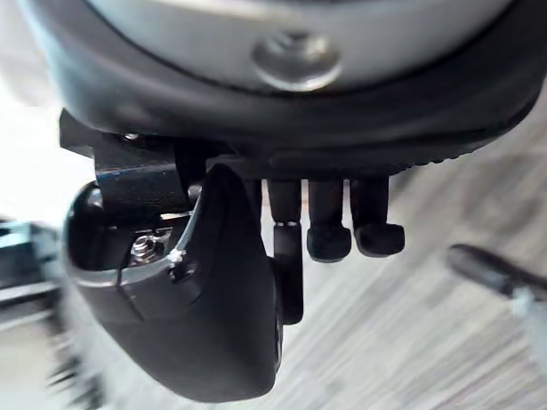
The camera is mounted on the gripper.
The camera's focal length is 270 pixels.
the spot at pixel x=175, y=205 camera depth = 6 centimeters
nearer the camera, the spot at pixel x=254, y=337 or the spot at pixel x=298, y=306 = The spot at pixel x=254, y=337
estimated 3D distance, the spot at pixel x=251, y=380 to the spot at pixel x=306, y=124 = 7 centimeters
nearer item, the spot at pixel x=251, y=380 vs the spot at pixel x=306, y=124 = The spot at pixel x=306, y=124
sensor-to-spot at pixel x=249, y=302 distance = 7 centimeters
the spot at pixel x=243, y=224 depth from viewpoint = 7 centimeters
